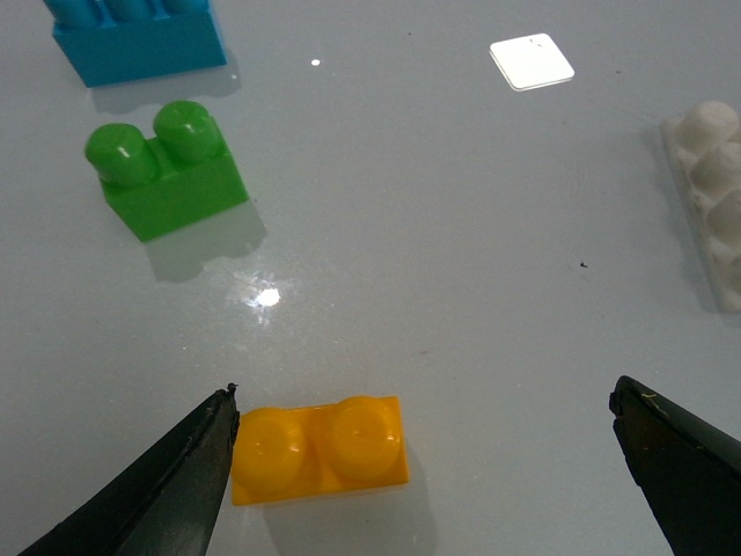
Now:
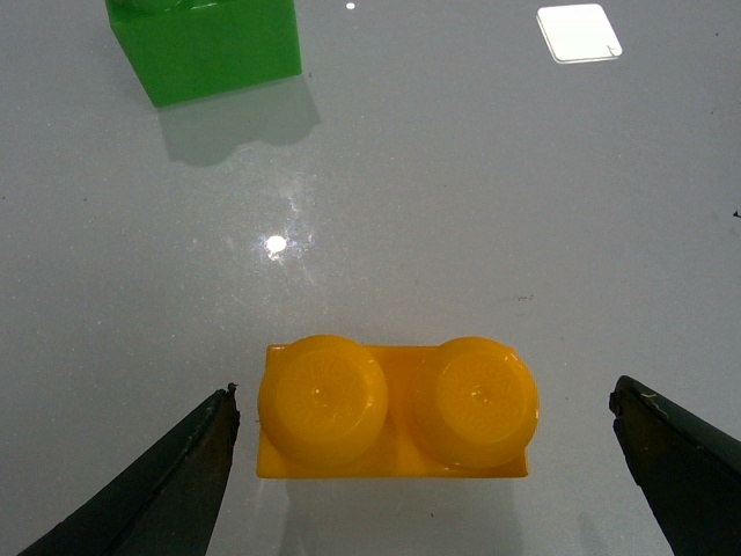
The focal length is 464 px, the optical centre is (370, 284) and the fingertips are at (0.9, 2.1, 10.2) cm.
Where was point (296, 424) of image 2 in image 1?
[247, 467]
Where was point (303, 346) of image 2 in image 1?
[248, 417]
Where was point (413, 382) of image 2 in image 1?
[322, 429]
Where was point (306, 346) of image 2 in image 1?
[250, 417]
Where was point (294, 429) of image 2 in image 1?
[247, 470]
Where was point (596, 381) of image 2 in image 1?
[480, 408]
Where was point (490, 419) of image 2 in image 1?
[365, 448]
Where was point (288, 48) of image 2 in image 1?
[235, 187]
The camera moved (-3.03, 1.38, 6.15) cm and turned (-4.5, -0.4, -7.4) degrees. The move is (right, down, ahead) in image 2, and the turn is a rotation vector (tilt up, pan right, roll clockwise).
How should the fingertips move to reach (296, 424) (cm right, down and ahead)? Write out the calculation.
In image 1: (247, 467)
Lens distortion: small
Corrected for the turn = (247, 467) rotated by (4.5, 0.4, 7.4) degrees = (234, 409)
Disparity in x = 234 - 296 = -62 px
Pixels from centre = 234 - 370 = -136 px
Depth = (focal length * move right - pixels from centre * move ahead) / disparity = (464 * (-3.03) - (-136) * 6.15) / (-62) = (-1405.92 - (-836.4)) / (-62) = -569.52 / (-62) = 9.2 cm
Right of the camera = (x - centre x) * depth / focal length = (296 - 370) * 9.2 / 464 = -1.5 cm
Down from the camera = (y - centre y) * depth / focal length = (424 - 284) * 9.2 / 464 = 2.8 cm
From the fingertips = (right, down, depth) - fingertips = (-1.5, 2.8, 9.2) - (0.9, 2.1, 10.2) = (-2.4, 0.7, -1.0) cm
Between the fingers? maybe
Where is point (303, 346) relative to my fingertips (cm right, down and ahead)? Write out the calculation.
In image 1: (248, 417)
Lens distortion: small
Corrected for the turn = (248, 417) rotated by (4.5, 0.4, 7.4) degrees = (240, 362)
Disparity in x = 240 - 303 = -63 px
Pixels from centre = 240 - 370 = -130 px
Depth = (focal length * move right - pixels from centre * move ahead) / disparity = (464 * (-3.03) - (-130) * 6.15) / (-63) = (-1405.92 - (-799.5)) / (-63) = -606.42 / (-63) = 9.6 cm
Right of the camera = (x - centre x) * depth / focal length = (303 - 370) * 9.6 / 464 = -1.4 cm
Down from the camera = (y - centre y) * depth / focal length = (346 - 284) * 9.6 / 464 = 1.3 cm
From the fingertips = (right, down, depth) - fingertips = (-1.4, 1.3, 9.6) - (0.9, 2.1, 10.2) = (-2.3, -0.8, -0.6) cm
Between the fingers? maybe
